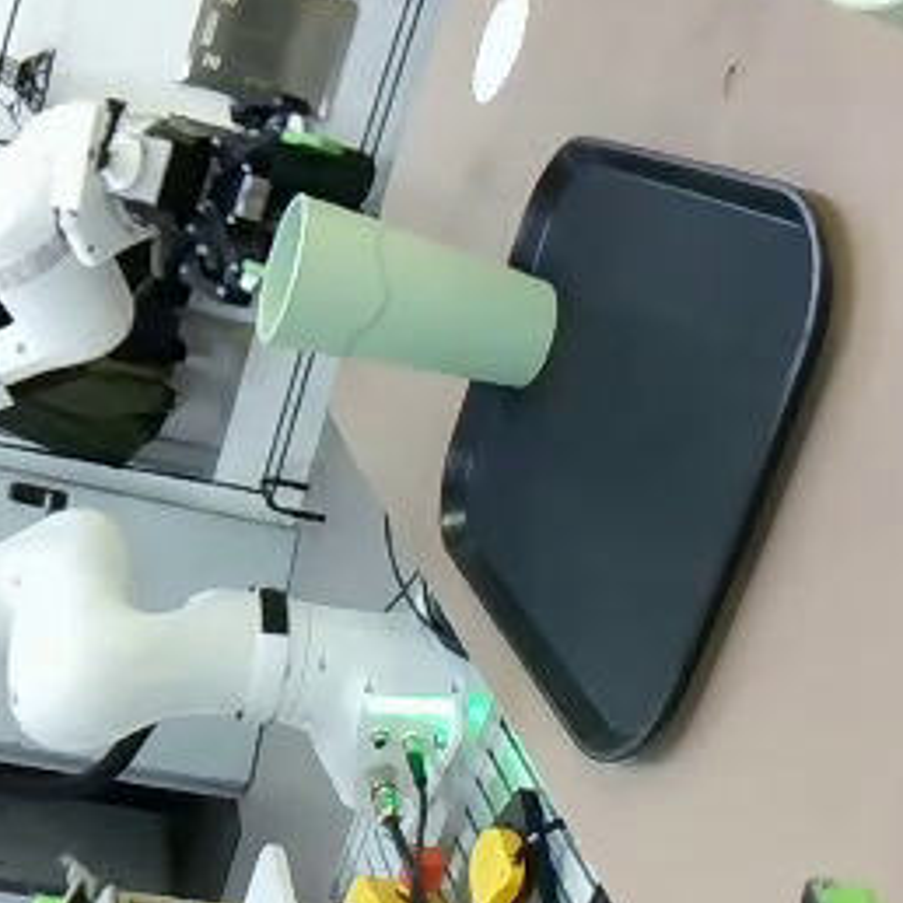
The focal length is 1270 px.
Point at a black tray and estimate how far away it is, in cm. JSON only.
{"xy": [610, 481], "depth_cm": 62.1}
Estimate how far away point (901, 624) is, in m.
0.406
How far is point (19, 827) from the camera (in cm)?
567.3
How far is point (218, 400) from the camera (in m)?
4.467
